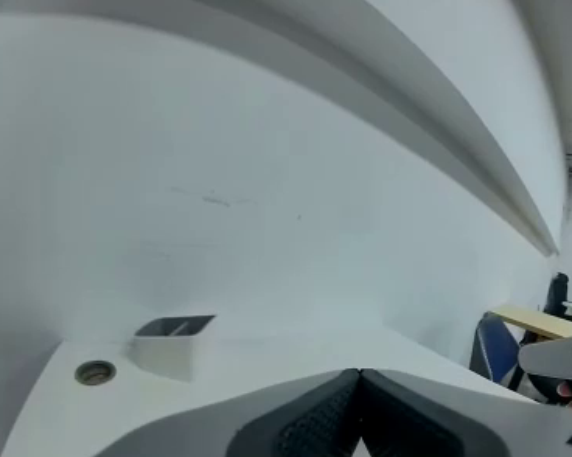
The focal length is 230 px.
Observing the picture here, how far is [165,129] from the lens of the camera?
0.35 meters

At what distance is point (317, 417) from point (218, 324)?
38.4cm

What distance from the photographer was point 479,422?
0.04 metres

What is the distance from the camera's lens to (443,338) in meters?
0.75

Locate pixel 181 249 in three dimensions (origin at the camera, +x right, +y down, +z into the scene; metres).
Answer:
(-0.168, 0.030, 0.380)

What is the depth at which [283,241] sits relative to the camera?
44.7 cm

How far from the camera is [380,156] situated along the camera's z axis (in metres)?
0.51

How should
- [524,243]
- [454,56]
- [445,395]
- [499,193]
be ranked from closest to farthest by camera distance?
[445,395] → [454,56] → [499,193] → [524,243]

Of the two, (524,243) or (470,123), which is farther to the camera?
(524,243)

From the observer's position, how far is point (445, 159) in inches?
24.31

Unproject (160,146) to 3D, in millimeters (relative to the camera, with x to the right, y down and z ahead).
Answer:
(-191, -122, 351)

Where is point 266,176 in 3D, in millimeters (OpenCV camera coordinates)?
(-35, -90, 419)

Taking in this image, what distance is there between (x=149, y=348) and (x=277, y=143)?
1.237 ft

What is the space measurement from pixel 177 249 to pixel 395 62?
54.7 cm

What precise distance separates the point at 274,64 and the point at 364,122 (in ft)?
0.73

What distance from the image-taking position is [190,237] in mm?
383

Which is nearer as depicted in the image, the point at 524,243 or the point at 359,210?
the point at 359,210

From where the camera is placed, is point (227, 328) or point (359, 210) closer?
point (227, 328)

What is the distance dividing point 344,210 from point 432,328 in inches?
24.60

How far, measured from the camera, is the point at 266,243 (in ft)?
1.43

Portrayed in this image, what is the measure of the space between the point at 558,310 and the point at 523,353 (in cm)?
413.2

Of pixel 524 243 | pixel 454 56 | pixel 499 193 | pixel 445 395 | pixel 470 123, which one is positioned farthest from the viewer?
pixel 524 243

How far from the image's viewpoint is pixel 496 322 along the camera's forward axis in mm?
568
